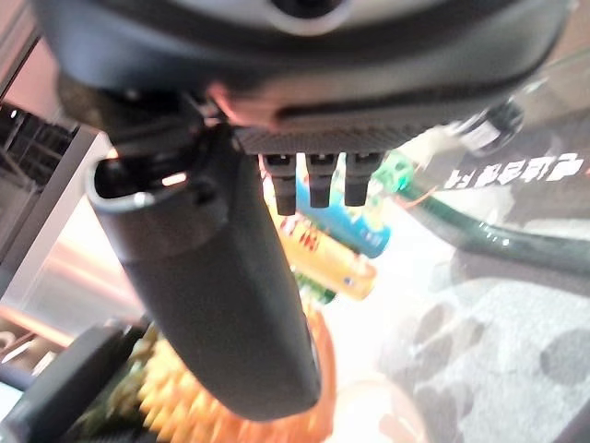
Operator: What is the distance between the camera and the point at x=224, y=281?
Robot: Around 0.065 metres
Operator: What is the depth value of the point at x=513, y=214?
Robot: Around 0.306 metres
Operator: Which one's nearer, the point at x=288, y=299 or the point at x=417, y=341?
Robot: The point at x=288, y=299
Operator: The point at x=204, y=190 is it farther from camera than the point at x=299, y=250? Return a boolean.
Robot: False
